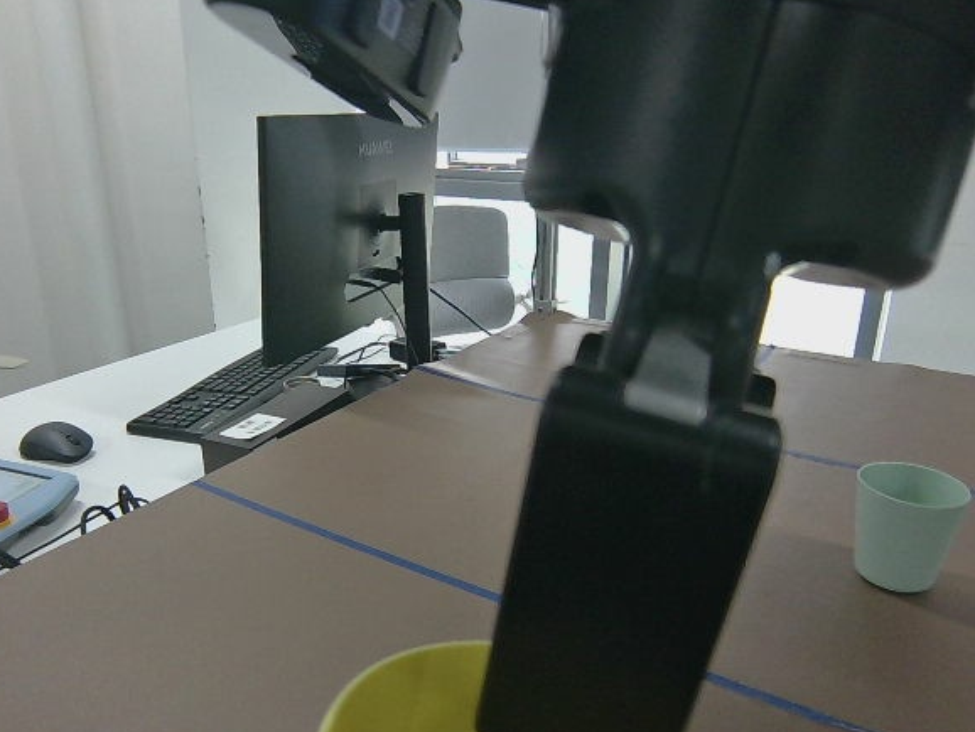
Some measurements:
Q1. Trading the positions of the monitor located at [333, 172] and the green cup, which of them, the monitor or the green cup, moves to the left?
A1. The green cup

Q2. To tow the green cup further from the centre of the photo, which side of it should the rope be tied to, left or right?
A2. Right

